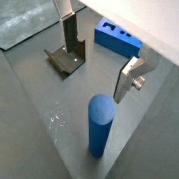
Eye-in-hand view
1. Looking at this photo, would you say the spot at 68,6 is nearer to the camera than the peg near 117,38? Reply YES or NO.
YES
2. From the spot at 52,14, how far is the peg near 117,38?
roughly 35.6 cm
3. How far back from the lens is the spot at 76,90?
roughly 36.5 cm
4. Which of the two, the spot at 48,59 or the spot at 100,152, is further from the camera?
the spot at 48,59
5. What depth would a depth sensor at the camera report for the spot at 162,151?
roughly 20.5 cm
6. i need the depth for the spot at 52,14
roughly 55.6 cm
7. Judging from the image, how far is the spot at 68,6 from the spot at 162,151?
roughly 24.5 cm
